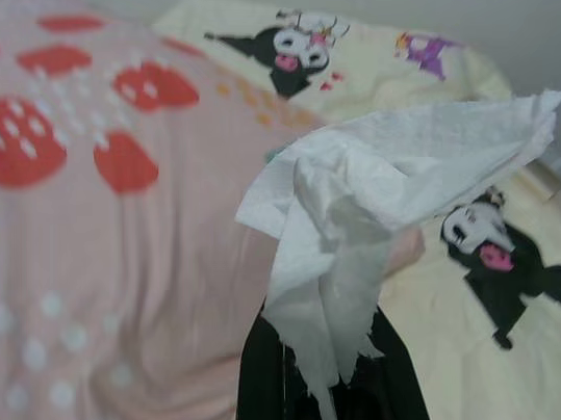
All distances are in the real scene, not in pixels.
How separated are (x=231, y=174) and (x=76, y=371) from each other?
0.544 feet

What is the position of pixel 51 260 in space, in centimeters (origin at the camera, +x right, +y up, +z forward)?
(-13.6, -3.0, 24.7)

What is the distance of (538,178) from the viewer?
0.584m

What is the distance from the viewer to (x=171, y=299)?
0.264 m

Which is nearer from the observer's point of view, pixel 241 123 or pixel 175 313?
pixel 175 313

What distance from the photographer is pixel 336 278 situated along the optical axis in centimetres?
7.2

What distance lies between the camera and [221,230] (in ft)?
0.978

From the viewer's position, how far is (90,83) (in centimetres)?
34.5

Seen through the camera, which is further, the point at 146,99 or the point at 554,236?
the point at 554,236

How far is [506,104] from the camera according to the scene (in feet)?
0.272

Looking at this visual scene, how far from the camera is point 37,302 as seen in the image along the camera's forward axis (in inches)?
9.27

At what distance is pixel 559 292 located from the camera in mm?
463

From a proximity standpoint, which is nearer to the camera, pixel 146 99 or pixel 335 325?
pixel 335 325

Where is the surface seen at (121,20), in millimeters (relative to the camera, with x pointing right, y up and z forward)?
(-185, 220, 479)

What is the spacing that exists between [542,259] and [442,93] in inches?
12.45

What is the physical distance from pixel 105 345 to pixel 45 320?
3.6 centimetres

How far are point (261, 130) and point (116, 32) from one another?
0.204 metres
